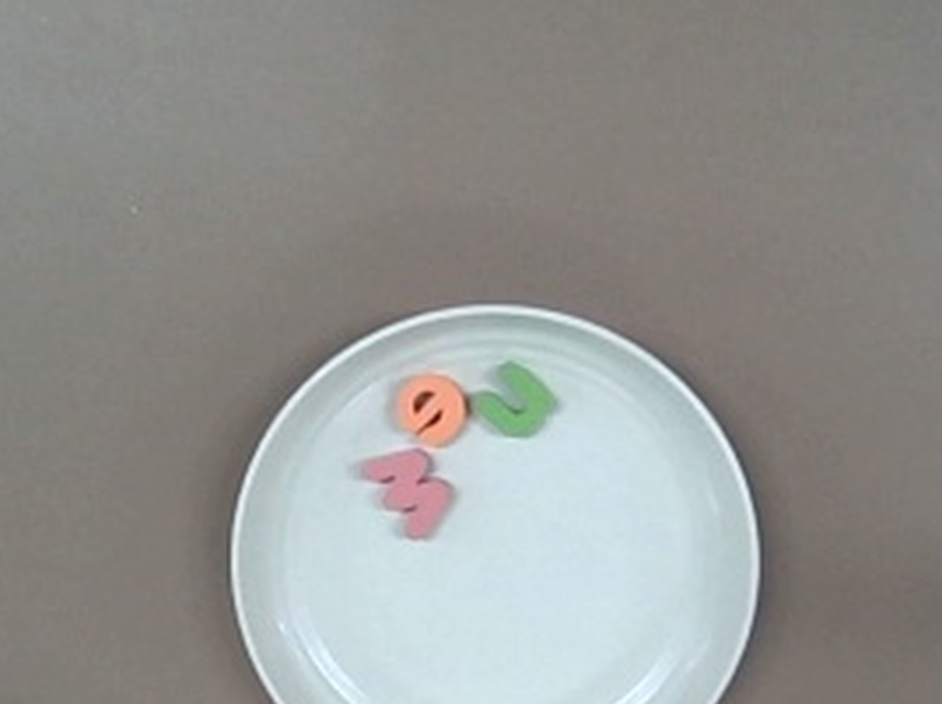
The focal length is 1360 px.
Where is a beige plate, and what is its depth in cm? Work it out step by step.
Pixel: (548, 660)
Opposite edges: (232, 562), (761, 562)
Span in the image = 761 - 232 = 529 px
Physical span ≈ 19.9 cm
Depth = focal length × physical span / span in the image = 1360 × 19.9 / 529 = 51.2 cm
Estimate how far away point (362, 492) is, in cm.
52.3
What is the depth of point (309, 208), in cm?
50.6
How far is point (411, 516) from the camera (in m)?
0.523
